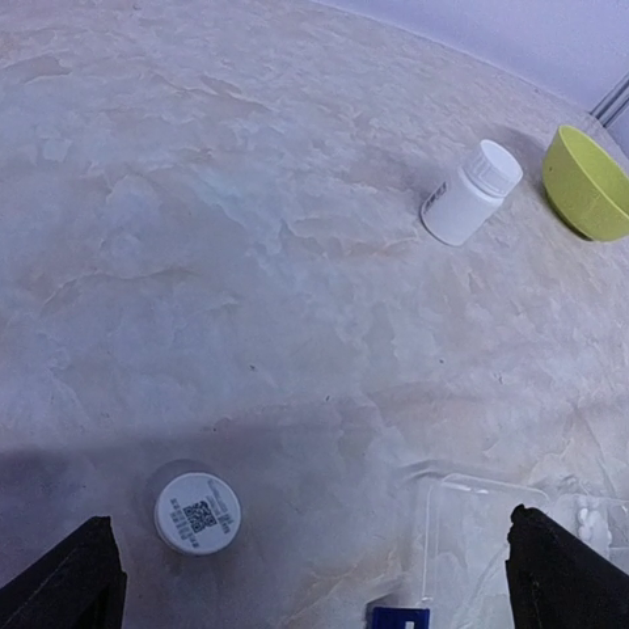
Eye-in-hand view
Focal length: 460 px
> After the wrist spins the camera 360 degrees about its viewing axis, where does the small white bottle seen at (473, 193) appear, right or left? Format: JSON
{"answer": "right"}
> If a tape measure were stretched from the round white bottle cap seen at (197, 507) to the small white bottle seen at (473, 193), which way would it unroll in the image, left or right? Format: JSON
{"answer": "right"}
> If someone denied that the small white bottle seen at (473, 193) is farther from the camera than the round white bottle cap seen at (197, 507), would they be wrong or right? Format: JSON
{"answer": "wrong"}
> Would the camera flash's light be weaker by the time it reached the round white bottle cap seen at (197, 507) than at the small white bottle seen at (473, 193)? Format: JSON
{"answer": "no"}
